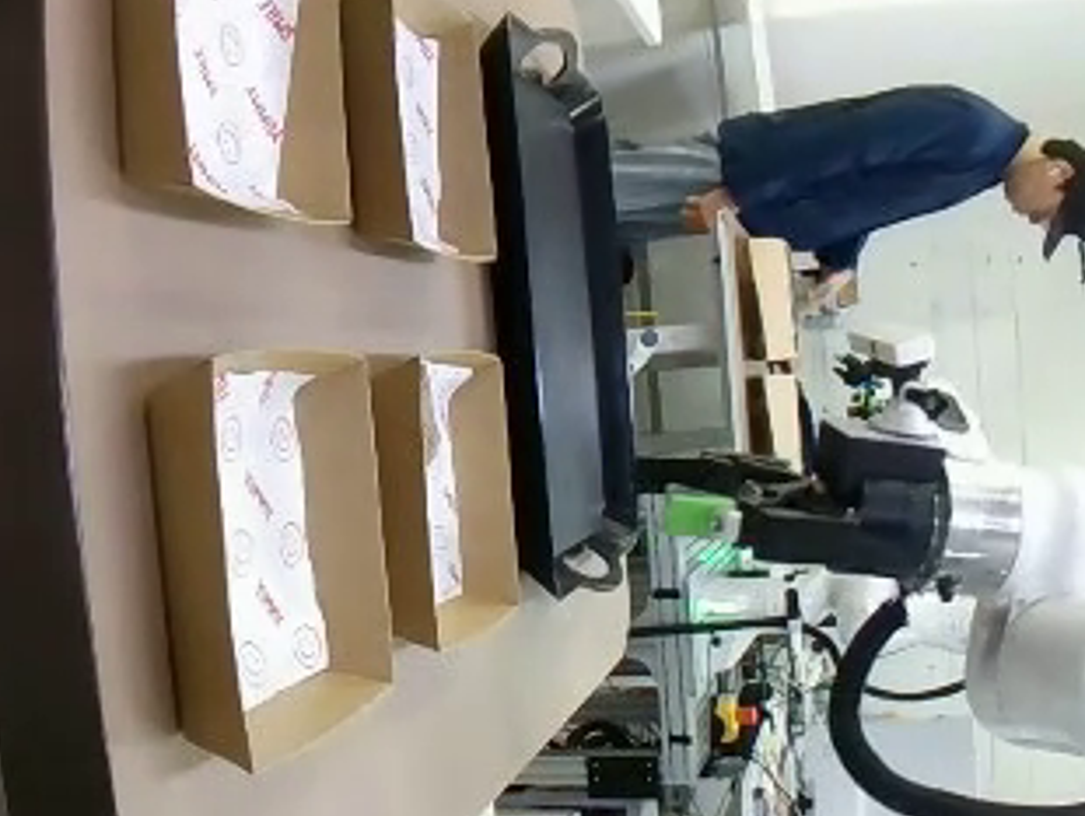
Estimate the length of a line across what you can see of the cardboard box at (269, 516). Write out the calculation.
Real span ~ 15.4 cm
Endpoints: (255, 355), (290, 750)
Span in the image = sqrt((290 - 255)**2 + (750 - 355)**2) = 397 px
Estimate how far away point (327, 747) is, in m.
0.547
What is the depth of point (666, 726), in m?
2.530
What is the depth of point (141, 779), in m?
0.410
